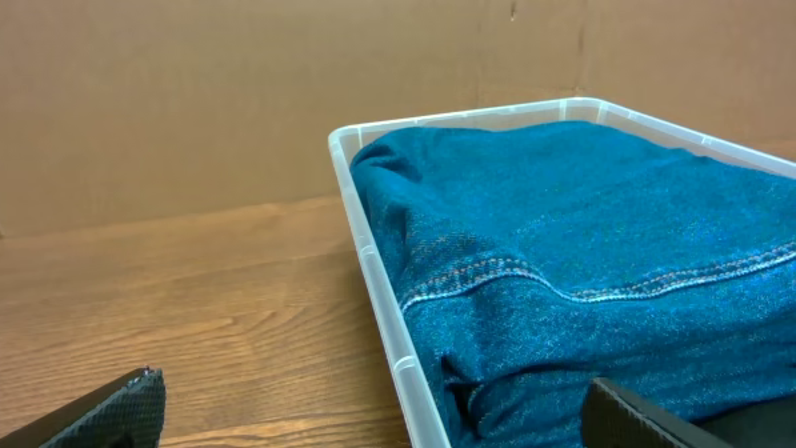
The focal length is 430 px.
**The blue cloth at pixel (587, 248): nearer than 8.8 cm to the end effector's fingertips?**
No

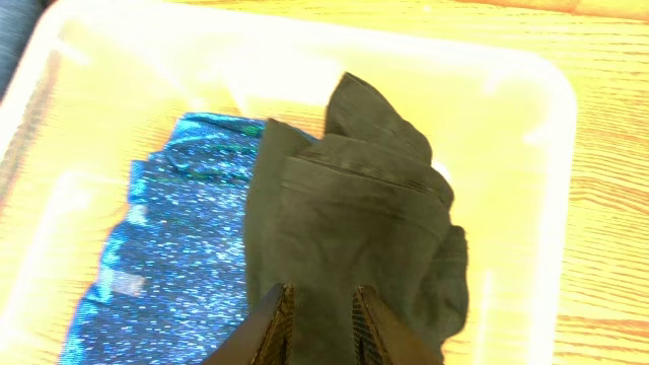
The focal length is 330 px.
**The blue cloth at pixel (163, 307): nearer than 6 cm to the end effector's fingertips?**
No

